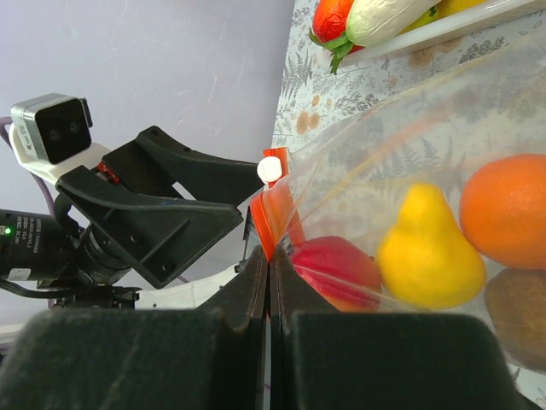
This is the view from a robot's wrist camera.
### What is the Euclidean distance between point <66, 24> and point <141, 224> (mm)? Number only.
577

### Need to know how much deeper point <225, 108> is than point <298, 284>. Report lengths in mm. Number only.
670

### Find the distance between point <495, 61> and the camera. Report lengths in mm. Number only.
338

### Point <225, 108> from point <298, 284>, distance (mm)? Number only.
725

### depth of point <141, 224>
Report lengths in mm. Number only.
219

### Let me check the distance from point <318, 28> to point <289, 302>. Report lengths in mm. Number only.
386

